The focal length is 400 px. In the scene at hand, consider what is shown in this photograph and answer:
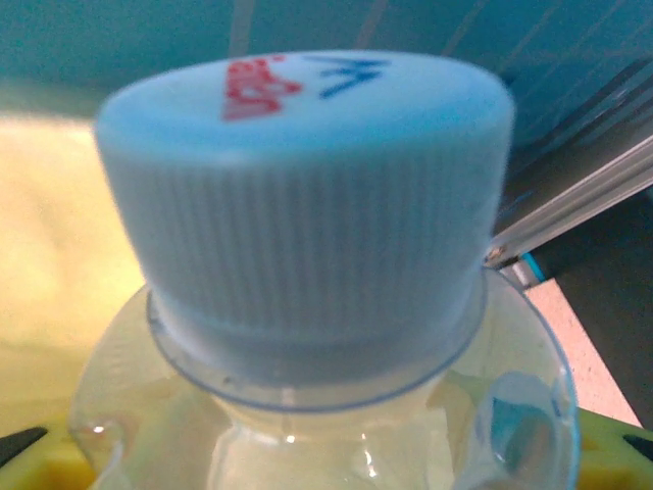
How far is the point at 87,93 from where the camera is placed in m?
0.095

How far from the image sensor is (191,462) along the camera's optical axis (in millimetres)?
71

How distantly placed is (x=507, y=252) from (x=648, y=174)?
7.42 inches

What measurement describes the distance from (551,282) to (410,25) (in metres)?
0.516

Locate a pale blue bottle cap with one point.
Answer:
(307, 204)

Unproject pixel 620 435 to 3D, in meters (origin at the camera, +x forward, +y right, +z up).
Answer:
(0.062, 0.046, -0.030)

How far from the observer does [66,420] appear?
0.067 meters

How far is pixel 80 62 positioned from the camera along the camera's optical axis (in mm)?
88

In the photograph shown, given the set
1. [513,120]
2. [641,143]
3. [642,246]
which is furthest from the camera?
[642,246]

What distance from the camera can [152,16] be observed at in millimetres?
85

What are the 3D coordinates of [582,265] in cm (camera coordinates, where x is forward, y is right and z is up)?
(50.3, 32.7, -2.8)

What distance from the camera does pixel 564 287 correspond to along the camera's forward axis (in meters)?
0.531

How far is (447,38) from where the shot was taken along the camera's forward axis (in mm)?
130

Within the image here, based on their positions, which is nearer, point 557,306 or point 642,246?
point 642,246

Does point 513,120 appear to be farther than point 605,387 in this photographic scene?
No

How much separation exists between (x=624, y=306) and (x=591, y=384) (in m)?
0.103

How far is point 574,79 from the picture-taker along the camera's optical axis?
0.198 meters

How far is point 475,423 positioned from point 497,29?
13.0 centimetres
